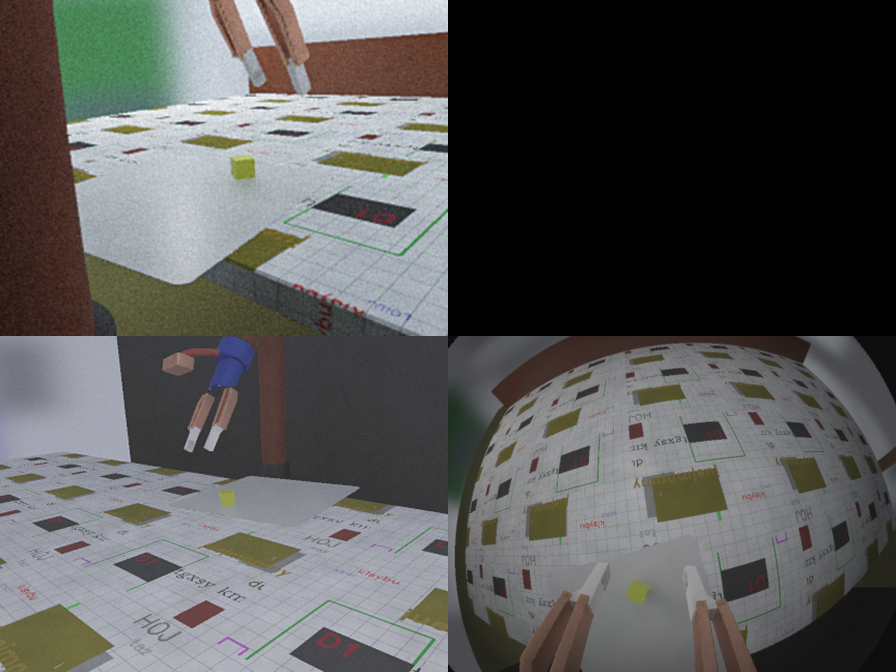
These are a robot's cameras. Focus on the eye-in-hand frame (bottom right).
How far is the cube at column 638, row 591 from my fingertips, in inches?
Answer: 3.9 inches from the fingertips.
